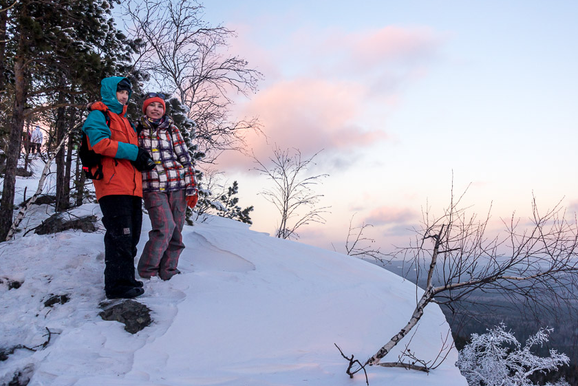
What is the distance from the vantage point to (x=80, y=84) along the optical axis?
7323 mm

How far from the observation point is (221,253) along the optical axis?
5256mm

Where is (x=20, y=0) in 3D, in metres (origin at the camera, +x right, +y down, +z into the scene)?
(-4.63, -3.32, 6.33)

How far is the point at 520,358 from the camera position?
38.1 ft

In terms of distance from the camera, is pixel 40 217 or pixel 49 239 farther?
pixel 40 217

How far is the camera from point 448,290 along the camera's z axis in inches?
117

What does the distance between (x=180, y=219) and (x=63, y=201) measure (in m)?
6.34

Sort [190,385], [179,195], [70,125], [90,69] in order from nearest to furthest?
[190,385]
[179,195]
[90,69]
[70,125]

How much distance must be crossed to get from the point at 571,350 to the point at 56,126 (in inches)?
401

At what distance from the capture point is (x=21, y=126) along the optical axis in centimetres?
687

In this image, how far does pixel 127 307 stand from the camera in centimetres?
339

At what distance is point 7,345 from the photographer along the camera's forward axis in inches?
115

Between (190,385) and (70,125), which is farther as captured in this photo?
(70,125)

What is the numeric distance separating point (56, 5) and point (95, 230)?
4.19 metres

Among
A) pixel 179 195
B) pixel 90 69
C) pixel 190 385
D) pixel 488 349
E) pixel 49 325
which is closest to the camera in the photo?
pixel 190 385

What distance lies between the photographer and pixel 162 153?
13.7 feet

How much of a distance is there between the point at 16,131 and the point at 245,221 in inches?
461

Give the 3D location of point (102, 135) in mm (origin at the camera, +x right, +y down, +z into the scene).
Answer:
(-1788, -553, 3523)

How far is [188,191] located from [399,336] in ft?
8.90

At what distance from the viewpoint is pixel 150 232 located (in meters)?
4.08

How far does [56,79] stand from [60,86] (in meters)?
0.67

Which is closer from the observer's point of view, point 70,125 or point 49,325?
point 49,325

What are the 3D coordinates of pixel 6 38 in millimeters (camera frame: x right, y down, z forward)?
(-5388, -2951, 6991)
